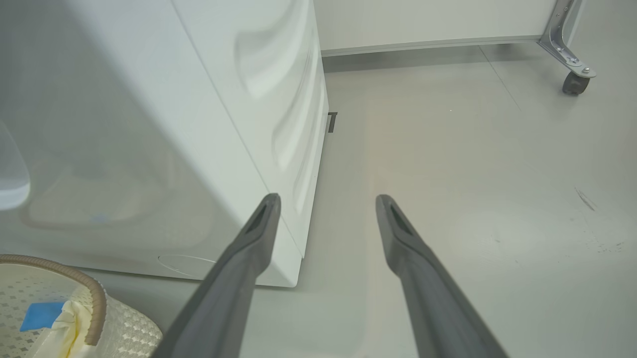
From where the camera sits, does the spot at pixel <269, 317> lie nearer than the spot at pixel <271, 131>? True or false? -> False
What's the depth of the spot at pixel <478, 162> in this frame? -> ~47.7 centimeters
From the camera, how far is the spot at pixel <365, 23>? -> ~65.9 centimeters
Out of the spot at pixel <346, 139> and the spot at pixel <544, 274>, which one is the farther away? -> The spot at pixel <346, 139>
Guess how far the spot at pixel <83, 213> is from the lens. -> ~22.0 centimeters
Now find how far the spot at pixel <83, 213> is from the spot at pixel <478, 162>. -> ~60.3 centimeters
